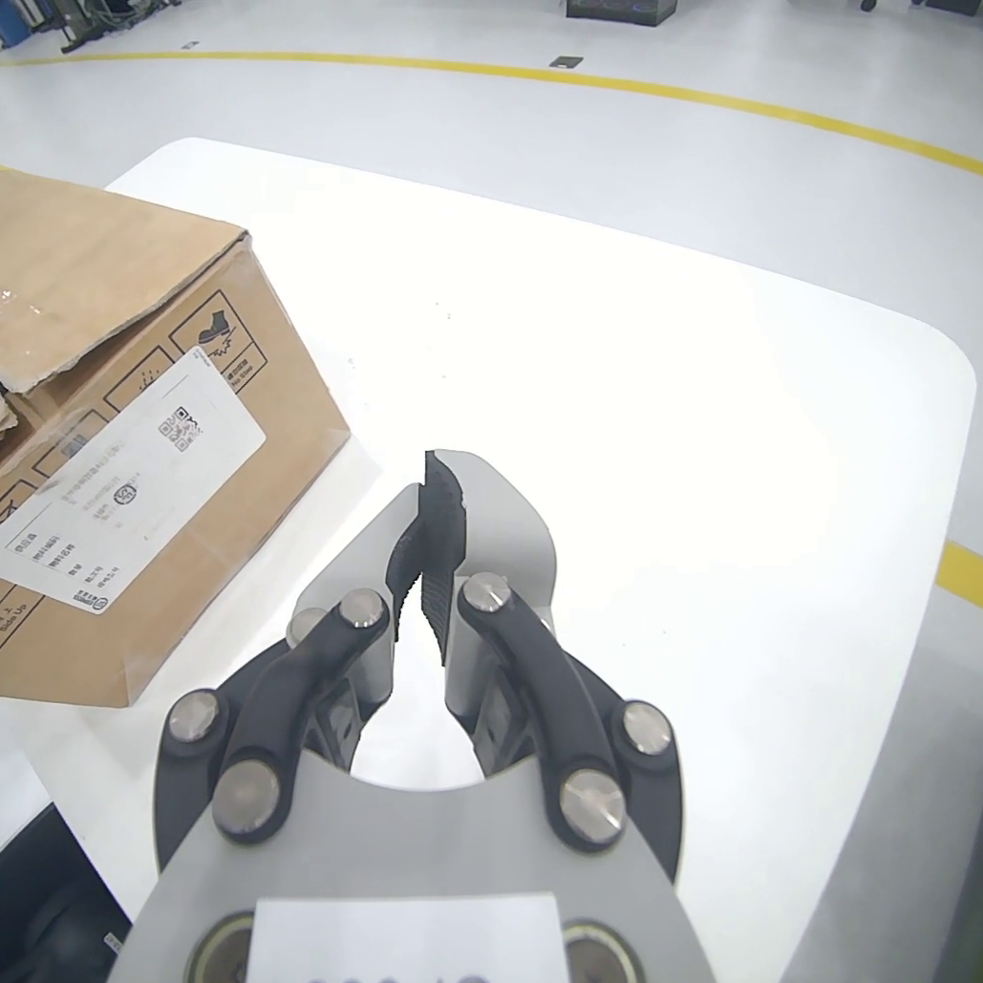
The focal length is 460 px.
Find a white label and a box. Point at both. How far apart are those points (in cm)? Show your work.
White label: at (135, 484), depth ≈ 22.7 cm
Box: at (84, 404), depth ≈ 19.2 cm
Offset in the image plane ≈ 3.4 cm
Depth offset = 22.7 - 19.2 = 3.5 cm
Distance = sqrt(offset in the image plane^2 + depth offset^2) = sqrt(3.4^2 + 3.5^2) = 4.9 cm
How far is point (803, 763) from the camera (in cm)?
21.2
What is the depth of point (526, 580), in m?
0.100
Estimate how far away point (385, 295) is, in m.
0.420
